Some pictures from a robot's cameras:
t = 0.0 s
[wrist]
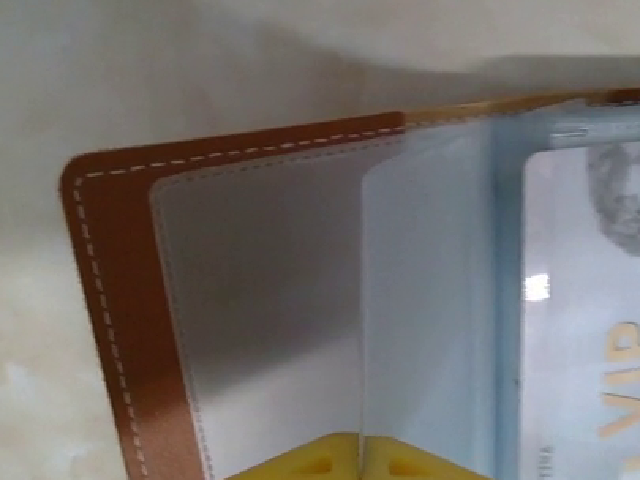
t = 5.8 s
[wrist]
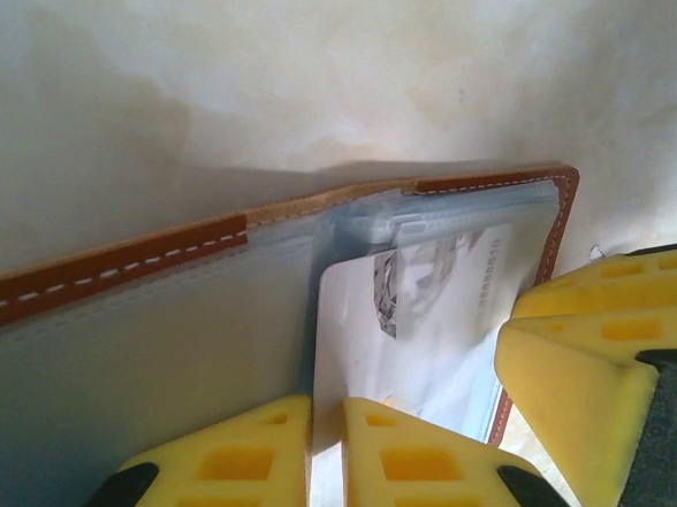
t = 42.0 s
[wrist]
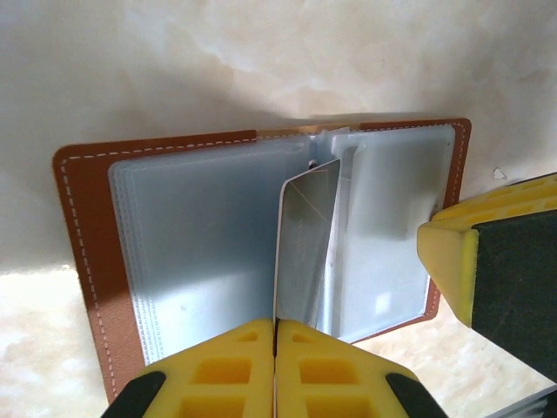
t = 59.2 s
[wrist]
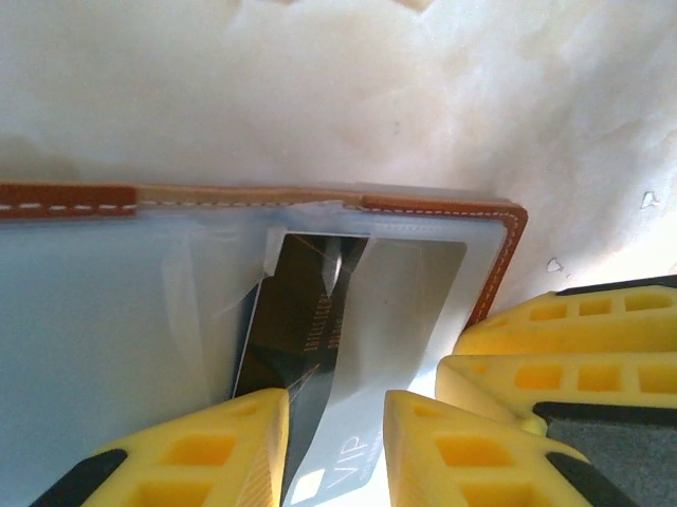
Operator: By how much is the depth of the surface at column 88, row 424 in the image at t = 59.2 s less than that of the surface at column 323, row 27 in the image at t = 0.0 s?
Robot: 4.4 cm
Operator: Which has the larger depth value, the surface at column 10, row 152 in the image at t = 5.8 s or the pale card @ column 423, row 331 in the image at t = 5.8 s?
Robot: the pale card @ column 423, row 331 in the image at t = 5.8 s
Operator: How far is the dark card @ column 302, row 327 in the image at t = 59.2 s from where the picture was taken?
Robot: 9.1 cm
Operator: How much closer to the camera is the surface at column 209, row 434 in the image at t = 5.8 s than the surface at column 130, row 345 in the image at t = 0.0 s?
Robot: 5.9 cm
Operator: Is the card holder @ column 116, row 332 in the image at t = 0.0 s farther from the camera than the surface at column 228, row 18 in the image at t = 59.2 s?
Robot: yes
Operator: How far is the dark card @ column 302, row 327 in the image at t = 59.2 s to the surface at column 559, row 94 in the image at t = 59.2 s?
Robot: 8.7 cm
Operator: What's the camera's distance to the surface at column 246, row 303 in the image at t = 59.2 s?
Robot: 8.2 cm
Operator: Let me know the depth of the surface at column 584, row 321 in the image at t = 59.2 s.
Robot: 10.9 cm
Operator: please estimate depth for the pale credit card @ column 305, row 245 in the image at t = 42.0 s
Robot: 11.8 cm
